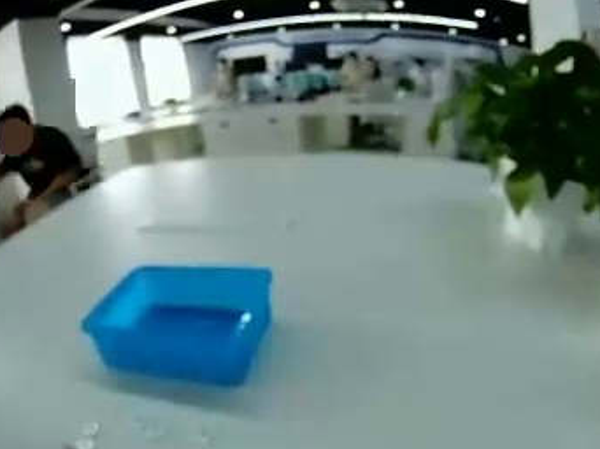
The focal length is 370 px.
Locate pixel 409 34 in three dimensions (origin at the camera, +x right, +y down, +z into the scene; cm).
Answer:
(168.0, -295.8, 496.8)

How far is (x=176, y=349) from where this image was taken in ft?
0.972

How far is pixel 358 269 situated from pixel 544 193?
1.005ft

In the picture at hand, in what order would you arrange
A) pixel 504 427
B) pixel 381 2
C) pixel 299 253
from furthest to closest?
pixel 381 2 → pixel 299 253 → pixel 504 427

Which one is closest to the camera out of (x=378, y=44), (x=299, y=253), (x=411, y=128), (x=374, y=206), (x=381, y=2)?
(x=299, y=253)

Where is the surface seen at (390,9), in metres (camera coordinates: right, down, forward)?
(1.391, -3.292, 4.817)

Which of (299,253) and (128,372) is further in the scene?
(299,253)

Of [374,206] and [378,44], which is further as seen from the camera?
[378,44]

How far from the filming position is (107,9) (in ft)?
11.733

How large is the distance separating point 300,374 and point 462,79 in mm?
3195

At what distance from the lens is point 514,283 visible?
41.6 cm

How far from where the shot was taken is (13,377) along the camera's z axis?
11.47 inches

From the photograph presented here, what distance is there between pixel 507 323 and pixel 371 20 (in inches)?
224.94

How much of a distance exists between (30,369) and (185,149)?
3370 millimetres

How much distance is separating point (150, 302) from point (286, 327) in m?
0.169

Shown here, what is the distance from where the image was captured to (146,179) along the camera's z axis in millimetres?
992

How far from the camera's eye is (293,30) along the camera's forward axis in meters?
5.186

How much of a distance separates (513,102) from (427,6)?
5605 mm

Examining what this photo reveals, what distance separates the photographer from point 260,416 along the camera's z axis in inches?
10.11

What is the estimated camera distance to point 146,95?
5.113 metres

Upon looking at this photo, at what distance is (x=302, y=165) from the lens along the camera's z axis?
952 mm

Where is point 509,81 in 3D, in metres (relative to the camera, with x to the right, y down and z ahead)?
(0.306, -0.226, 0.458)

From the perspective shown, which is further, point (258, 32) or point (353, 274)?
point (258, 32)
